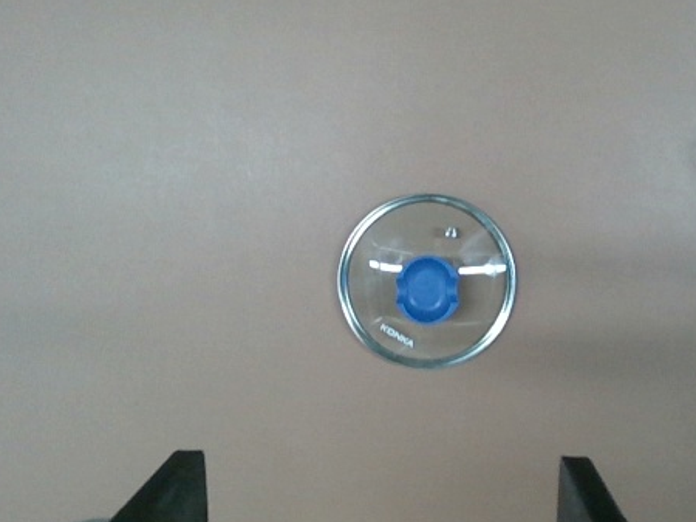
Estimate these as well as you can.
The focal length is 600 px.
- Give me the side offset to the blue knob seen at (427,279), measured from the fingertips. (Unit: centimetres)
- It comes to 1.6 centimetres right.
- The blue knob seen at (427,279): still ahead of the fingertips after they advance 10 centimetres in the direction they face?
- yep
